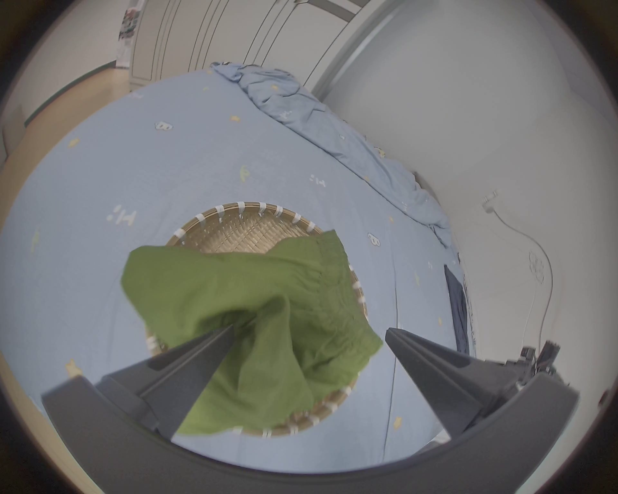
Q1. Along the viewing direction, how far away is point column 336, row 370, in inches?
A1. 6.5 in, roughly.

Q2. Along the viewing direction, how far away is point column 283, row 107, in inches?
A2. 18.4 in, roughly.

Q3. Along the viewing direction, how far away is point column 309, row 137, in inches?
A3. 19.8 in, roughly.

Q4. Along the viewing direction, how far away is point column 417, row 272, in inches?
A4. 21.2 in, roughly.

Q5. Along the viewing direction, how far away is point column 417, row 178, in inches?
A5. 54.8 in, roughly.

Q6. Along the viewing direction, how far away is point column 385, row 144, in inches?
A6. 53.3 in, roughly.

